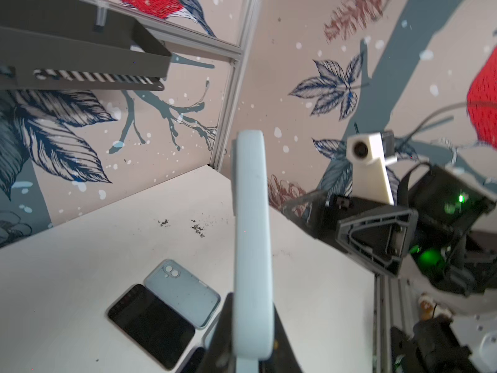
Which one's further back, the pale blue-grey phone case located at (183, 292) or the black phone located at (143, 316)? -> pale blue-grey phone case
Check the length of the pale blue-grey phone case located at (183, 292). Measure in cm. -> 15.3
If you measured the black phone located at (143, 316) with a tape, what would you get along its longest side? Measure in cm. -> 14.5
